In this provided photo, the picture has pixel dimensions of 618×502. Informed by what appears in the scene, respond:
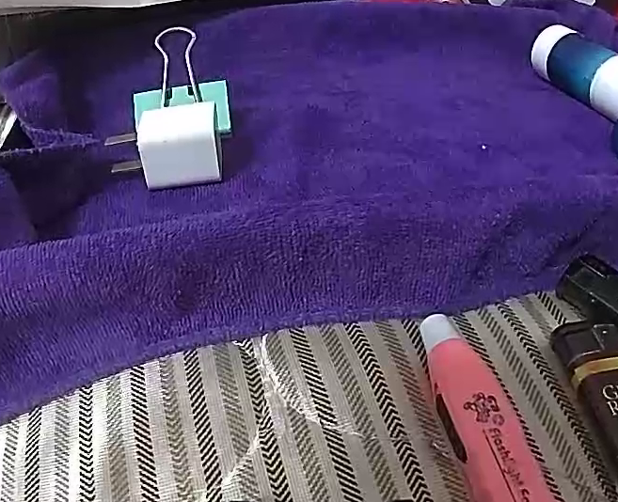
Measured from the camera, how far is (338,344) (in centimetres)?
15.9

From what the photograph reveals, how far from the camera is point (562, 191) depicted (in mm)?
154

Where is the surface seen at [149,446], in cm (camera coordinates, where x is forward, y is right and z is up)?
(13.5, -4.1, -4.8)

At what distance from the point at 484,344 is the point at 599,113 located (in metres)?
0.187

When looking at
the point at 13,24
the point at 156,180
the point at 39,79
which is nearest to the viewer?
the point at 156,180

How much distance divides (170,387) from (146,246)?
39mm

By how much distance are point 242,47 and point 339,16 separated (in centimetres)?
5.7

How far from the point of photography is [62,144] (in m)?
0.193

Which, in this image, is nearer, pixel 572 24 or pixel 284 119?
pixel 284 119

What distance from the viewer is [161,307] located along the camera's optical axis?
0.148 metres

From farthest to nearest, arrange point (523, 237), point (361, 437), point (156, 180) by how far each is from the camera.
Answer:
point (156, 180) > point (523, 237) > point (361, 437)

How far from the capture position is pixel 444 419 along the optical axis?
0.135m

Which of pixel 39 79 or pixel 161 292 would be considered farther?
pixel 39 79

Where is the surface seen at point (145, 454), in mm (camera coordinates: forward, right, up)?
(134, -41, -50)

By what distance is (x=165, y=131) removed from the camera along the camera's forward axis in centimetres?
20.1

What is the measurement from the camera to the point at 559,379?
148 mm

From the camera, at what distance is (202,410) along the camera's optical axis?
14.3 centimetres

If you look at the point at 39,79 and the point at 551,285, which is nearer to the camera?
the point at 551,285

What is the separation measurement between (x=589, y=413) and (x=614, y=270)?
5.5 cm

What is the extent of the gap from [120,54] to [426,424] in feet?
0.808

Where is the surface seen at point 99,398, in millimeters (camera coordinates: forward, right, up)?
(147, -58, -38)

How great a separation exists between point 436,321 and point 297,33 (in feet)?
0.682

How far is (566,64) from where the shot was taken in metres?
0.280
